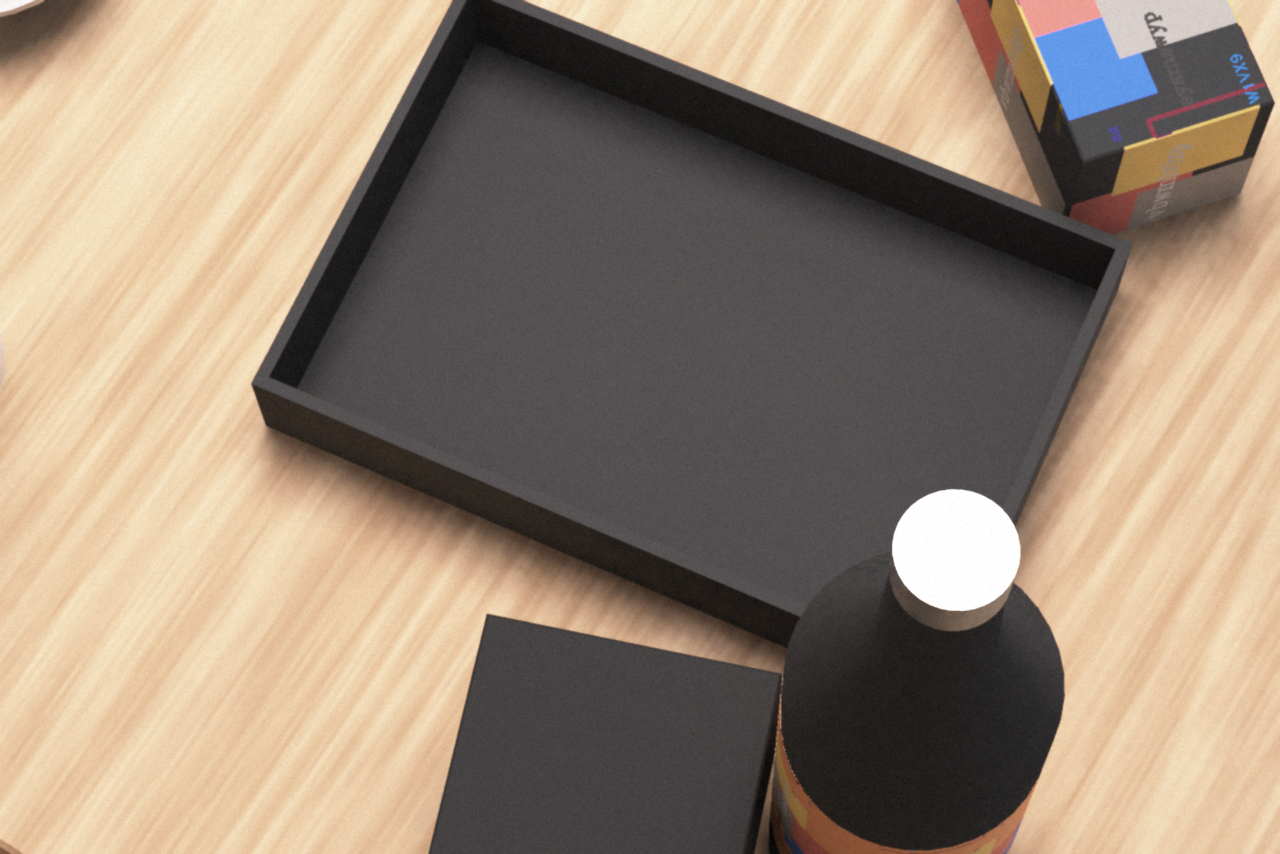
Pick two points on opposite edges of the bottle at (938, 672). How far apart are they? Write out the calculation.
Physical size ≈ 7.5 cm
Endpoints: (783, 672), (1063, 672)
Size in pixels = 1063 − 783 = 280 px
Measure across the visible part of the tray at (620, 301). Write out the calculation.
Physical size ≈ 24.7 cm
Endpoints: (354, 187), (1035, 478)
Size in pixels = √((1035 − 354)² + (478 − 187)²) = 741 px
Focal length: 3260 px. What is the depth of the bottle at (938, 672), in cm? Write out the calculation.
Depth = focal length × physical size / size in pixels = 3260 × 7.5 / 280 = 87.3 cm
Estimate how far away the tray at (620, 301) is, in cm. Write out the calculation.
Depth = focal length × physical size / size in pixels = 3260 × 24.7 / 741 = 108.7 cm
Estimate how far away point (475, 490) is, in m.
1.068
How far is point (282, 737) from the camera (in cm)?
106.9
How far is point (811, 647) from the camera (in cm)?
86.7
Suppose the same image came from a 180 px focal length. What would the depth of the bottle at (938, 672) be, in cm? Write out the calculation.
Depth = focal length × physical size / size in pixels = 180 × 7.5 / 280 = 4.8 cm
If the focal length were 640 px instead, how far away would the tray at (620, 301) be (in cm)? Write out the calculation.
Depth = focal length × physical size / size in pixels = 640 × 24.7 / 741 = 21.3 cm
